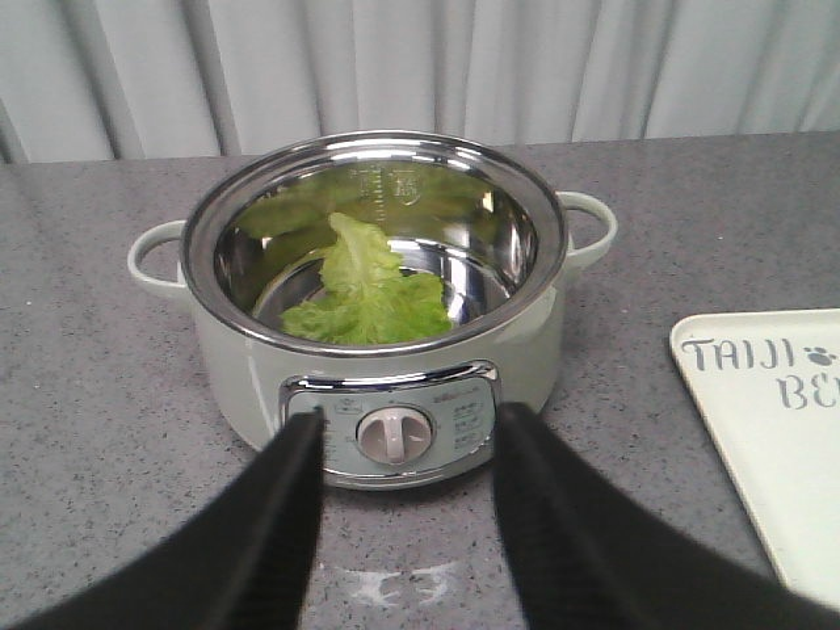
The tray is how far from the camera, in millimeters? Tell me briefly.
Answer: Close to 466 mm.
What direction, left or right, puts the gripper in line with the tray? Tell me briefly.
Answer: Easy: right.
